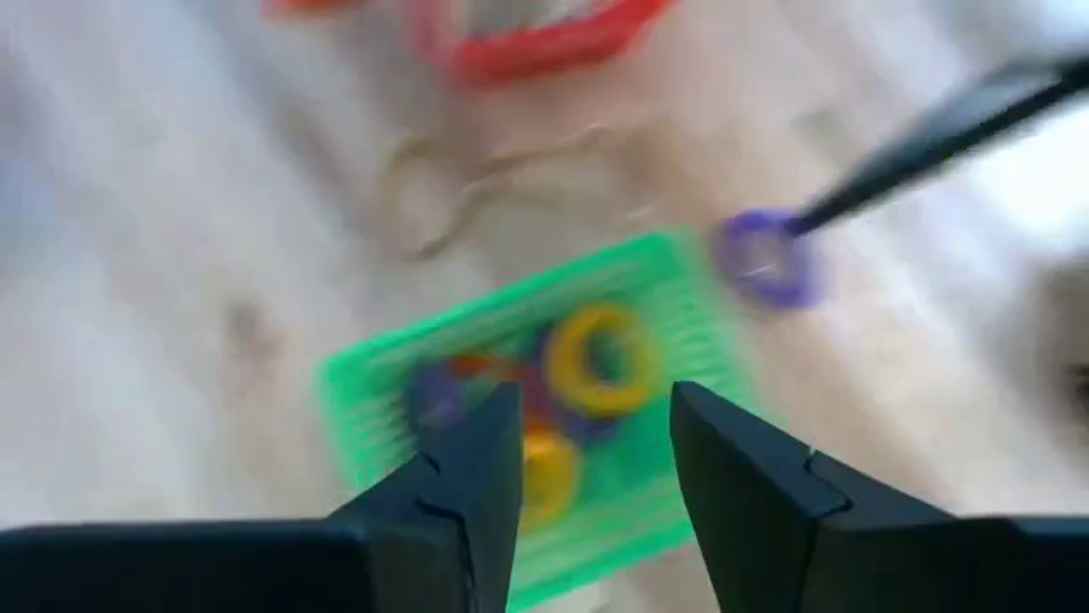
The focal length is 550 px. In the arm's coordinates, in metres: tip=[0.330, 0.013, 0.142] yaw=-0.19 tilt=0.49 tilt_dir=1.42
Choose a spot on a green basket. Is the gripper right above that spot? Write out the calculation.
Green basket: at (538, 409)
Where the gripper would land: (585, 387)
Offset right in the image ≈ -0.021 m
Offset up in the image ≈ -0.010 m
Image right, in the arm's axes = (cos(yaw), sin(yaw)) = (cos(-0.19), sin(-0.19)) = (0.982, -0.189)
Image up, in the arm's axes = (-sin(yaw), cos(yaw)) = (0.189, 0.982)
Move = offset right × image right + offset up × image up = -0.021 × (0.982, -0.189) + (-0.010) × (0.189, 0.982) = (-0.023, -0.006) m
Goal = tip + move = (0.330, 0.013) + (-0.023, -0.006) = (0.307, 0.007) m
Length of the move = √((-0.023)² + (-0.006)²) = 0.024 m
Lined up (within 0.02 m)? 0.024 ≥ 0.02, so no
